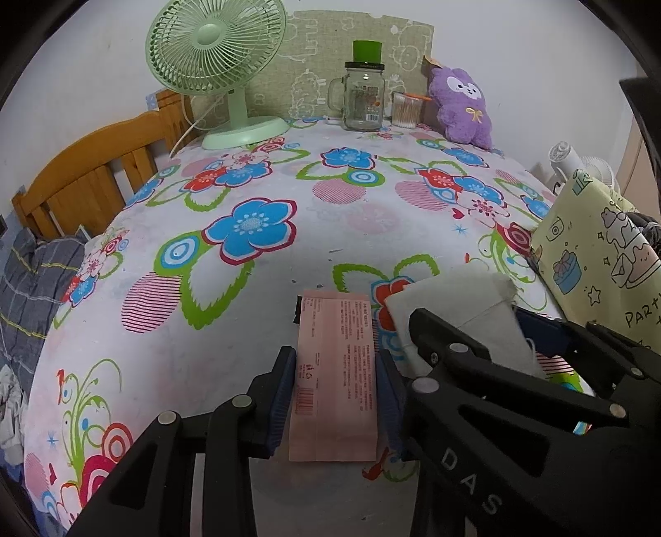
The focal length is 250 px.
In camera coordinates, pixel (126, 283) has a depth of 16.2 centimeters.
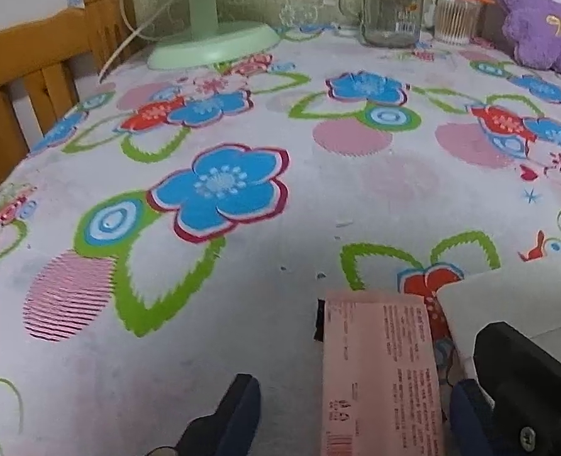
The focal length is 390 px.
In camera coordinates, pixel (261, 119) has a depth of 28.8 centimeters.
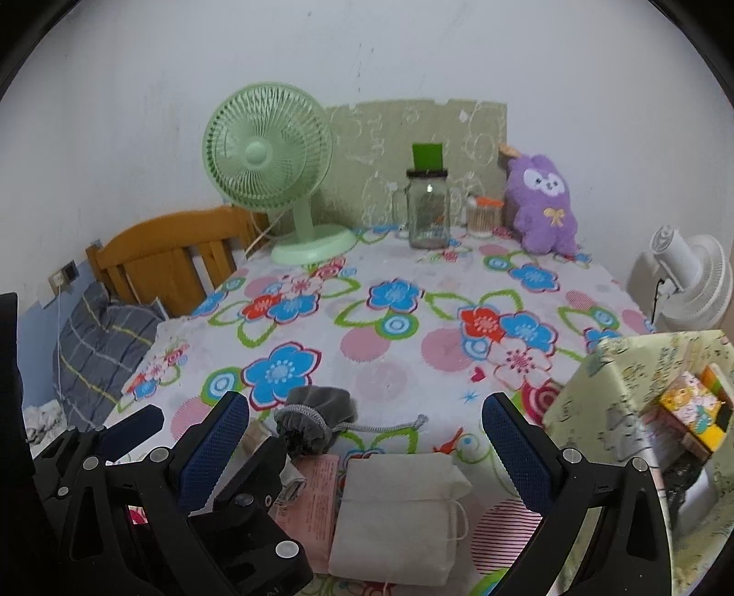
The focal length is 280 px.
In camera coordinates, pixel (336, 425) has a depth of 19.8 centimeters.
